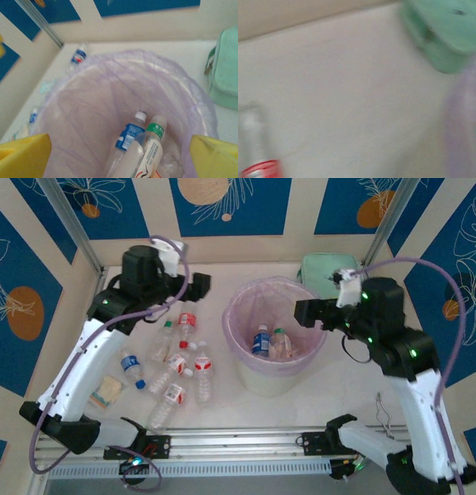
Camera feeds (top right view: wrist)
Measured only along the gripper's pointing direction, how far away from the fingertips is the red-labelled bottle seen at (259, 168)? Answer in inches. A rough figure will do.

7in

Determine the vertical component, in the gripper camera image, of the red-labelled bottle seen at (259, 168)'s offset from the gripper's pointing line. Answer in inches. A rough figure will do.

Down by 10in

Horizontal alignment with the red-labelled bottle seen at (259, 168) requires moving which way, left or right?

Left

